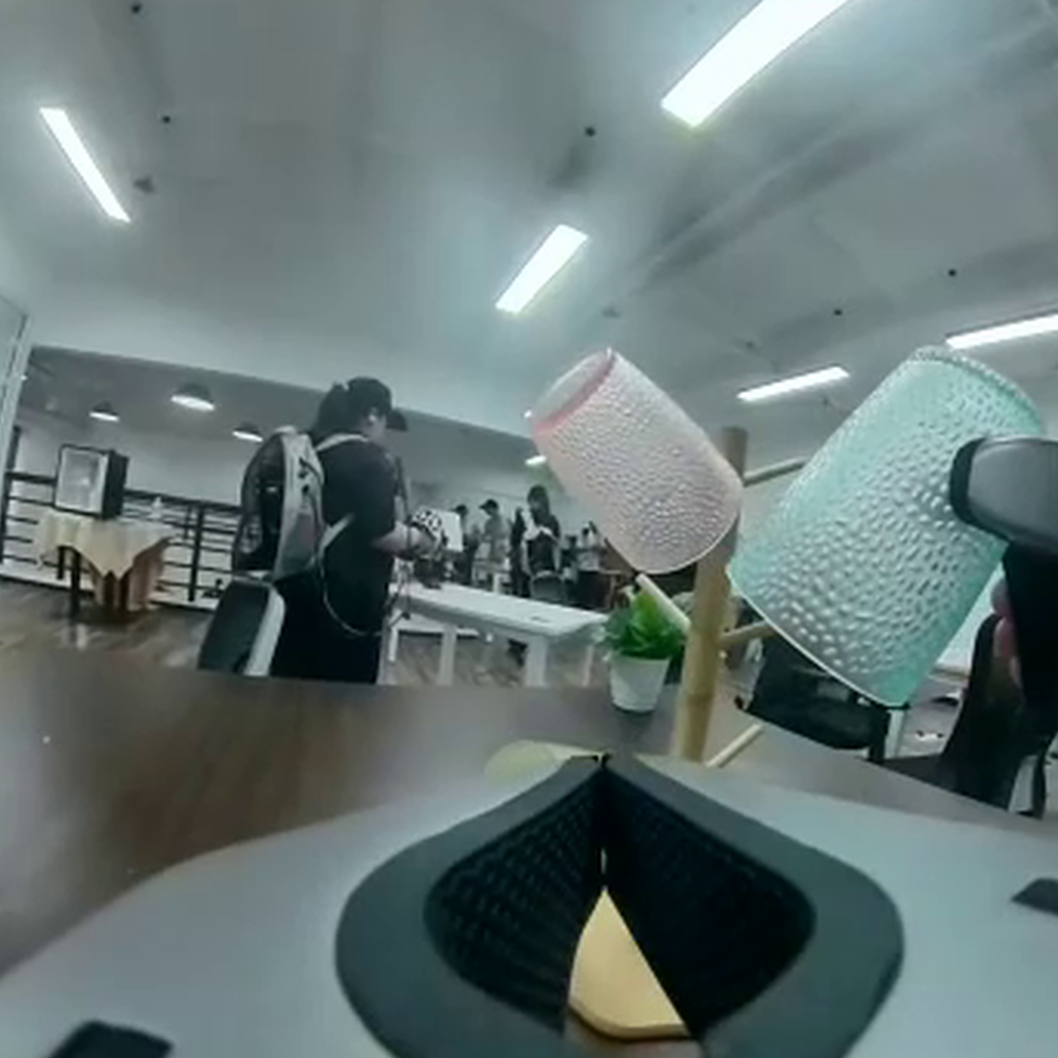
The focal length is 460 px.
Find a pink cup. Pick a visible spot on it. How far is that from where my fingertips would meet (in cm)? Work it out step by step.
Where the fingertips would meet: pixel (621, 748), depth: about 11.0 cm
Pink cup: pixel (633, 458), depth: about 20.1 cm
Forward = object depth - fingertip depth = 20.1 - 11.0 = 9.1 cm
Right of the fingertips: about 1.1 cm
Down from the fingertips: about -8.7 cm
Distance = sqrt(forward^2 + right^2 + down^2) = sqrt(9.1^2 + 1.1^2 + (-8.7)^2) = 12.6 cm
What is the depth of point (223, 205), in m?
2.945
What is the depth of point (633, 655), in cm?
79.4
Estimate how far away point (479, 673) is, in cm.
335.6
